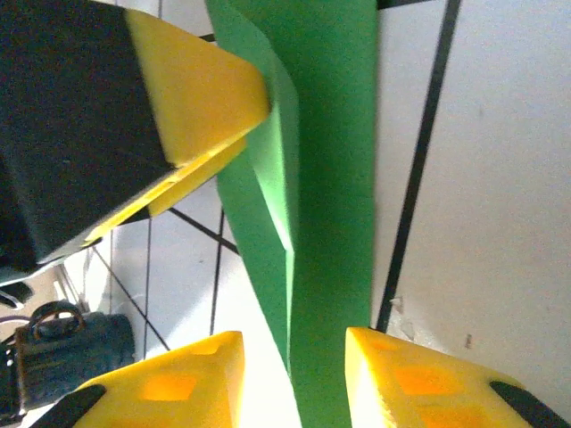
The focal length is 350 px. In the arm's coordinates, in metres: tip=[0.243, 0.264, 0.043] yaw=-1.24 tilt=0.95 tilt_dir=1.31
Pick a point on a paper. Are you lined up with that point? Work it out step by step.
Paper: at (330, 178)
Where the gripper would land, going straight down: (367, 323)
Gap right in the image ~ -0.013 m
Gap up in the image ~ 0.049 m
Image right, in the arm's axes = (cos(yaw), sin(yaw)) = (cos(-1.24), sin(-1.24)) = (0.325, -0.946)
Image up, in the arm's axes = (-sin(yaw), cos(yaw)) = (0.946, 0.325)
Move = gap right * image right + gap up * image up = -0.013 * (0.325, -0.946) + 0.049 * (0.946, 0.325) = (0.042, 0.028) m
Target = tip + move = (0.243, 0.264) + (0.042, 0.028) = (0.285, 0.292) m
Length of the move = sqrt(0.042**2 + 0.028**2) = 0.050 m
Lined up (within 0.02 m)? 0.050 >= 0.02, so no
